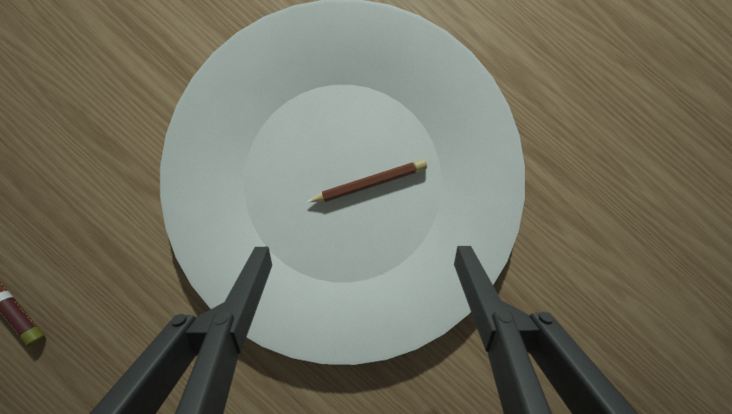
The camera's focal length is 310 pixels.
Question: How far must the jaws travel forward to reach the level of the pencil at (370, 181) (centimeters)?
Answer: about 8 cm

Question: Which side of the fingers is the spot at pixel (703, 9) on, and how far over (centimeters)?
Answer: right: 24 cm

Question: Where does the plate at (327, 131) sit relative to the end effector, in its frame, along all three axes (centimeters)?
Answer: left: 3 cm / up: 3 cm / forward: 10 cm

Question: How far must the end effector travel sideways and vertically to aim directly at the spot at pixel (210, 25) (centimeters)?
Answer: left: 11 cm / up: 10 cm

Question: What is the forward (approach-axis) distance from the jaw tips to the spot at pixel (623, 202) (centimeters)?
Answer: about 7 cm

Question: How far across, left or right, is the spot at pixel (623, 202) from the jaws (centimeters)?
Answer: right: 19 cm

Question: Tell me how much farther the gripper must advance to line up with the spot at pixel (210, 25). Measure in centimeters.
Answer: about 15 cm

